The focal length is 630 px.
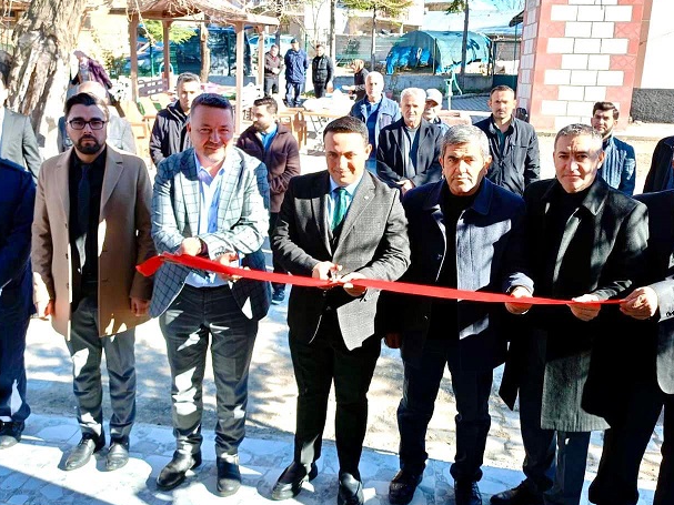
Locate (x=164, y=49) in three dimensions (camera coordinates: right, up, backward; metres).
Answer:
(-4.81, 5.67, -17.18)

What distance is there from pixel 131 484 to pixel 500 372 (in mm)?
3040

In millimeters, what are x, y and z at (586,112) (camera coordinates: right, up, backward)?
(5753, 3236, -14605)

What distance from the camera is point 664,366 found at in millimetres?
2775

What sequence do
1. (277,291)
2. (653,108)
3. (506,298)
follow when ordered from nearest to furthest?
(506,298), (277,291), (653,108)

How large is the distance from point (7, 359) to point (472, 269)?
9.04ft

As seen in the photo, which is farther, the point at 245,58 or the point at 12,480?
the point at 245,58

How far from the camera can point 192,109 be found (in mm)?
3188

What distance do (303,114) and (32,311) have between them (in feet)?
33.2

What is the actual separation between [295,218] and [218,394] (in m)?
1.08

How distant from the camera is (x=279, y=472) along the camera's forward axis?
144 inches

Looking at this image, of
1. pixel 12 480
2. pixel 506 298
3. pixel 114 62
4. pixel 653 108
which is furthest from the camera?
pixel 114 62

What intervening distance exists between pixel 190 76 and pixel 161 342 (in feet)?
8.70

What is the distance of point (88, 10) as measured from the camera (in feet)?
23.8

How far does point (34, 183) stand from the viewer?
367cm

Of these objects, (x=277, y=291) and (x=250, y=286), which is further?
(x=277, y=291)

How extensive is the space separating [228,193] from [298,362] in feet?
3.10

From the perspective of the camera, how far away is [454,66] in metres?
32.7

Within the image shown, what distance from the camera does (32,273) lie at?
3.51m

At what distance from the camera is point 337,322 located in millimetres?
3089

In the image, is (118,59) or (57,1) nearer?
(57,1)

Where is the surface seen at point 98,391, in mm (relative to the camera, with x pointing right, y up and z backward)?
(-1383, -801, -3624)

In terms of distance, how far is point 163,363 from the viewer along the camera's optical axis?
5.21 metres
